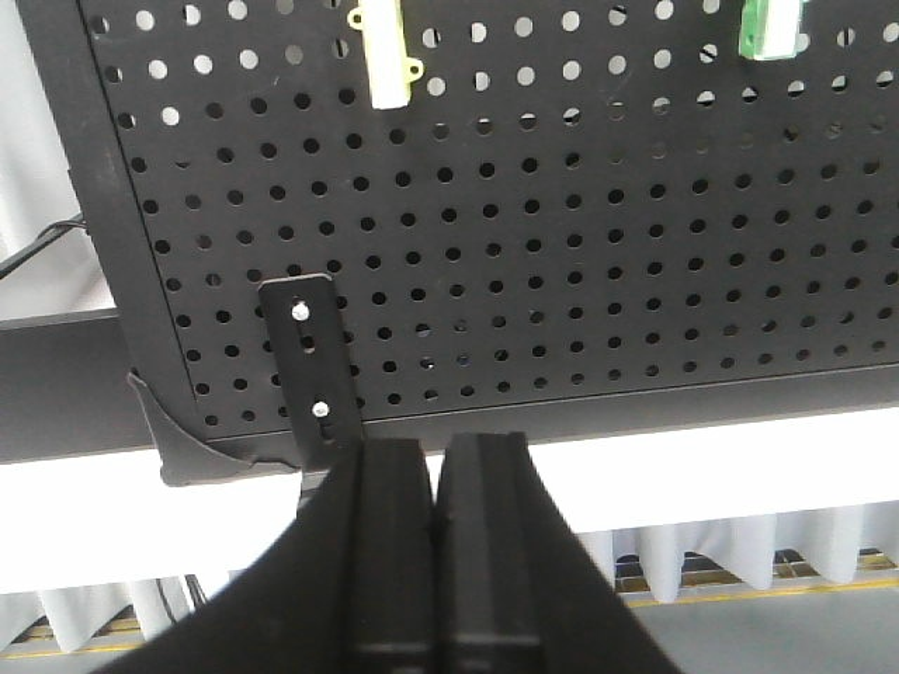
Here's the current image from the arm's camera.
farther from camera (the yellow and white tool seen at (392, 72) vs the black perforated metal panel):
The black perforated metal panel.
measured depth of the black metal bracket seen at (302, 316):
11.0in.
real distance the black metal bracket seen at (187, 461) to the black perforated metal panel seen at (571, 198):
7.9in.
